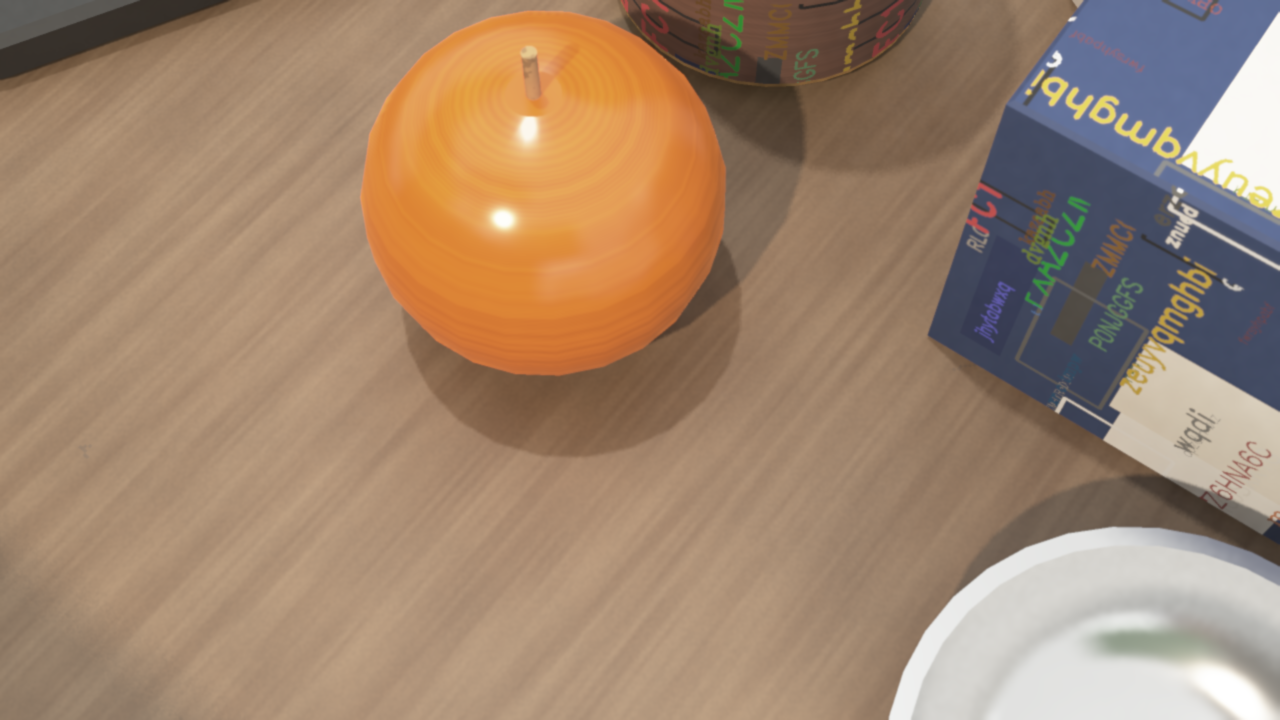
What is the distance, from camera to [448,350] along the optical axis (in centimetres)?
28.2

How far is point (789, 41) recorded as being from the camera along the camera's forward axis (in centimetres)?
29.1

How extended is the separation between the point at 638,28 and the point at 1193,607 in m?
0.154

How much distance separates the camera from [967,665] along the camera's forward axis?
24.1 centimetres

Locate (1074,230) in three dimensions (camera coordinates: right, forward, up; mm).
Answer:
(66, 231, 20)

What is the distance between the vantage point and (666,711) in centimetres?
25.2

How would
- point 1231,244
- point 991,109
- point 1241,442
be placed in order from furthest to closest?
point 991,109, point 1241,442, point 1231,244

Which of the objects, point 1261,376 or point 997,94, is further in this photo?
point 997,94

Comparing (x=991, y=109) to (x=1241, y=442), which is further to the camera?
(x=991, y=109)

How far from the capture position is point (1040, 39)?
0.314 meters

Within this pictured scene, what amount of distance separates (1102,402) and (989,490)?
25 mm

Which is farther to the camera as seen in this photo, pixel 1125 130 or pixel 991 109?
pixel 991 109

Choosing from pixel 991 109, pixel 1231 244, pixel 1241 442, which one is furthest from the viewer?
pixel 991 109

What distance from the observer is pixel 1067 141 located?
217 mm

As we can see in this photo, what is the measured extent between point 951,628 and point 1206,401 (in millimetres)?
56

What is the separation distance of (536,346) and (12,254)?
0.375 feet

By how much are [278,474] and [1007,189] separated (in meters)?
0.134

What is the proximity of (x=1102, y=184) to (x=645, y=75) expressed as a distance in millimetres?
73

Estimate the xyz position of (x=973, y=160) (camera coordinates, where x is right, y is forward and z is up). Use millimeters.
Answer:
(66, 300, 39)

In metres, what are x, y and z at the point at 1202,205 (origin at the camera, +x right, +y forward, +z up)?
(0.077, 0.210, 0.021)

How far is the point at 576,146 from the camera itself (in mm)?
235

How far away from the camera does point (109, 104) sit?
30.8cm

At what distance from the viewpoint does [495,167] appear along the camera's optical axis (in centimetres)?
23.4
